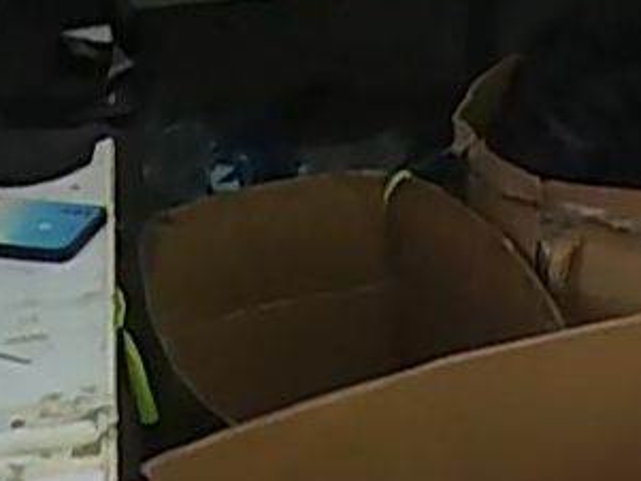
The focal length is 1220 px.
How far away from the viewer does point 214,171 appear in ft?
6.684

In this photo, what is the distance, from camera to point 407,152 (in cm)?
273.2

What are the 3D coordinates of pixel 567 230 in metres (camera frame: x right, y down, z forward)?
(0.277, -0.011, 1.373)

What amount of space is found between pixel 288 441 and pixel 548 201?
0.537m

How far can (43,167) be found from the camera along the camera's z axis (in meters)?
1.061

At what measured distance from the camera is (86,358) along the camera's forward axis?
30.59 inches

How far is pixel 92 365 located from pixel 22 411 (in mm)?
63

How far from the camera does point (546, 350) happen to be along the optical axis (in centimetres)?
106.2

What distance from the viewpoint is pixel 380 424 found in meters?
1.017

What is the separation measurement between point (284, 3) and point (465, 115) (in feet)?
2.108

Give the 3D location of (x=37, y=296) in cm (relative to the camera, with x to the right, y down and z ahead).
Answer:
(-19.9, 4.0, 84.8)

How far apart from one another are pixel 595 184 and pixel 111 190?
63.0 centimetres

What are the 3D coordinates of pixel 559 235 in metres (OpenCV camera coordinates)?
(0.268, -0.006, 1.377)

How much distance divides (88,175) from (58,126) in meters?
0.147

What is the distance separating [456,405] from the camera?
105.0cm

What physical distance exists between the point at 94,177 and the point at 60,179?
1.26 inches

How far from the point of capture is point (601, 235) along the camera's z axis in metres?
1.366

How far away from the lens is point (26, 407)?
2.385ft
